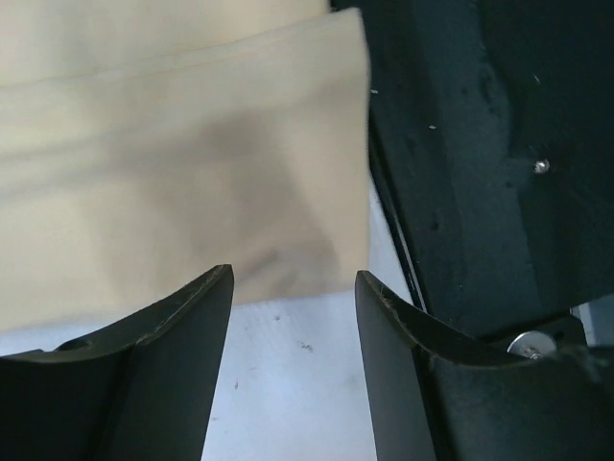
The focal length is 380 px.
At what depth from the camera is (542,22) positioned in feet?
0.582

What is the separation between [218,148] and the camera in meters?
0.187

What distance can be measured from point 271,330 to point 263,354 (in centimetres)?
1.6

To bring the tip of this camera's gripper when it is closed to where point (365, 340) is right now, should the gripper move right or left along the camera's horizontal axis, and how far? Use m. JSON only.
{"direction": "right", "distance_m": 0.025}

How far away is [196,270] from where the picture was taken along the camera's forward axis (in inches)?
7.94

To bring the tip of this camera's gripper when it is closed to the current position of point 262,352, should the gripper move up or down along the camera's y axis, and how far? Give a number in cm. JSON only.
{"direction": "down", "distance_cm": 5.0}

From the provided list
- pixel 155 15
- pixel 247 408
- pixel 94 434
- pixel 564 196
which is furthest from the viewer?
pixel 247 408

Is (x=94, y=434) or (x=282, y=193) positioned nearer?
(x=94, y=434)

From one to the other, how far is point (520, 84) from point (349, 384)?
0.185 metres

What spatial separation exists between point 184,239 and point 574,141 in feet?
0.682

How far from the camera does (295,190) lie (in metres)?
0.194

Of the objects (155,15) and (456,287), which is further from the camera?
(456,287)

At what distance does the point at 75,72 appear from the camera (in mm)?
176

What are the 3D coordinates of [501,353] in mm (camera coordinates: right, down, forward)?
(38, 23, 72)

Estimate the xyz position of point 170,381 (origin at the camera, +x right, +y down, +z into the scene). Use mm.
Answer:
(-31, 34, 87)

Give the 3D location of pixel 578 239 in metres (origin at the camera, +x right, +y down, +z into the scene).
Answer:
(0.151, 0.003, 0.206)

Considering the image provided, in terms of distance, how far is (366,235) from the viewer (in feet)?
0.660

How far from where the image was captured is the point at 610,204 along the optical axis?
20.1 centimetres

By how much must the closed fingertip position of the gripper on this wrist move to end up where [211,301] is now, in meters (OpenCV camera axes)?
(-0.025, 0.004, -0.027)

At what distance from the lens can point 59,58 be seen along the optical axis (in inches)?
6.84

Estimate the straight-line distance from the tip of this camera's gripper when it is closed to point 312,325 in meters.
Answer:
0.072

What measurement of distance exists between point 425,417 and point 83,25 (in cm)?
20.6

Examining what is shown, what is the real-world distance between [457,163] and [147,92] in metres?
0.157

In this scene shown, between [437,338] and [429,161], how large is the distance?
0.430 feet

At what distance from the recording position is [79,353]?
6.7 centimetres

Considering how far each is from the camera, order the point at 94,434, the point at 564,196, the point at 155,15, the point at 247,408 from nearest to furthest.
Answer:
the point at 94,434, the point at 155,15, the point at 564,196, the point at 247,408

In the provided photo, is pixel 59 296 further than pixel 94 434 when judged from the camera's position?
Yes
